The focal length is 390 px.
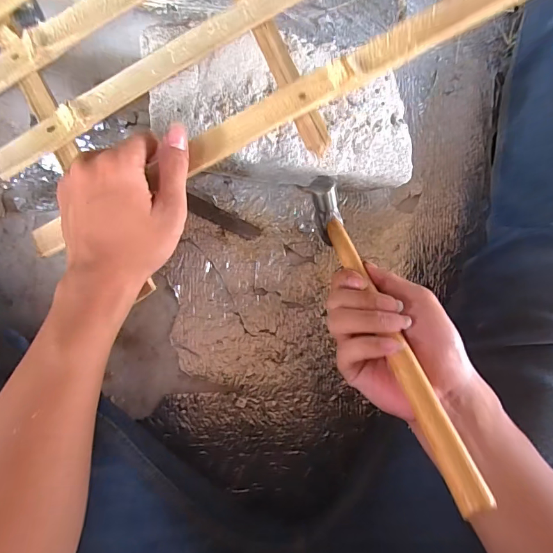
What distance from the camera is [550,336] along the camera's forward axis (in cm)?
32.2

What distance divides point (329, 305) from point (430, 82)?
304 millimetres

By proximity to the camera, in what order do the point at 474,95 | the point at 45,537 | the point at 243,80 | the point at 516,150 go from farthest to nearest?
the point at 474,95
the point at 516,150
the point at 243,80
the point at 45,537

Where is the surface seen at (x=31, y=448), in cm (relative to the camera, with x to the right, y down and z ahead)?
(-15.3, 10.7, 24.3)

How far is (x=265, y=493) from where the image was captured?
426mm

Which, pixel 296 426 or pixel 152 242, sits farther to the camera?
pixel 296 426

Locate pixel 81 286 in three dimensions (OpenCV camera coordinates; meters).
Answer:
(-0.133, 0.007, 0.265)

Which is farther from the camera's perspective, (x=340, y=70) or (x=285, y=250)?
(x=285, y=250)

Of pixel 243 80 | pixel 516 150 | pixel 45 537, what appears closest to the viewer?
pixel 45 537

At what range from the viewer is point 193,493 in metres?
0.35

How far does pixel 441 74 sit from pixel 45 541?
547mm

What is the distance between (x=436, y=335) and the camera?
281 millimetres

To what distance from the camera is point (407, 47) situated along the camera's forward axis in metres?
0.27

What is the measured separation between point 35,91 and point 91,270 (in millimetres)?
192

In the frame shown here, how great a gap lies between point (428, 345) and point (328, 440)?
20.8 cm

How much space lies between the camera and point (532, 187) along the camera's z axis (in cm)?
38.9

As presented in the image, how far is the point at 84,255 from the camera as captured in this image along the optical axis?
0.871 feet

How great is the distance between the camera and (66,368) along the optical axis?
0.843ft

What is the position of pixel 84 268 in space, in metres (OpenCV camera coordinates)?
(-0.131, -0.005, 0.266)

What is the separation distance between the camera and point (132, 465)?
0.32m

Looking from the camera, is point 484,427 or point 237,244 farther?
point 237,244

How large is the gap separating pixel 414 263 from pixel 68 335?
1.128 ft

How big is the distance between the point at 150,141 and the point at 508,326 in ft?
1.06
